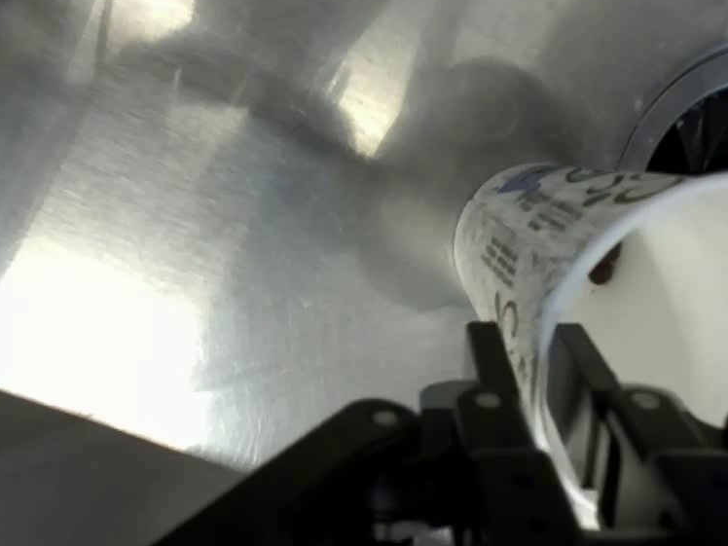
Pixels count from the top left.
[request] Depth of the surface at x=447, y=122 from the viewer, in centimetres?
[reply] 25.4 centimetres.
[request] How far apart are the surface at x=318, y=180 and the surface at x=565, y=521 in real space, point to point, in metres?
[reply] 0.183 metres.
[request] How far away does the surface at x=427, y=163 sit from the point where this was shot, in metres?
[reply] 0.258 metres.
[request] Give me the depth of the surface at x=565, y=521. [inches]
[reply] 3.4 inches.
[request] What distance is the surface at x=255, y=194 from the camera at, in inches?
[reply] 9.9 inches.
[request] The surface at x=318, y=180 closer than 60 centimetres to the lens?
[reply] Yes.
